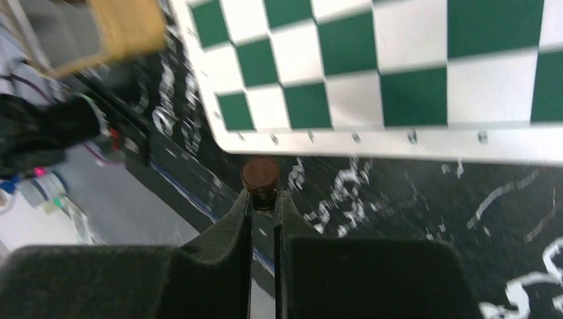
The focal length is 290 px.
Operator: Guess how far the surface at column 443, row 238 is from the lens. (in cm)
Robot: About 20.3 cm from the camera.
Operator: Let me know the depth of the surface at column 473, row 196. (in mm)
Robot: Its depth is about 179 mm.
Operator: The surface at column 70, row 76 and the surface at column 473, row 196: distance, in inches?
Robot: Looks like 19.8 in.
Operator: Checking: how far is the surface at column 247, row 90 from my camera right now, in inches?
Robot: I'd estimate 9.4 in.
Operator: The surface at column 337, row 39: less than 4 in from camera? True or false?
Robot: False.
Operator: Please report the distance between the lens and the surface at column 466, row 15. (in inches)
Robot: It's roughly 5.5 in from the lens.
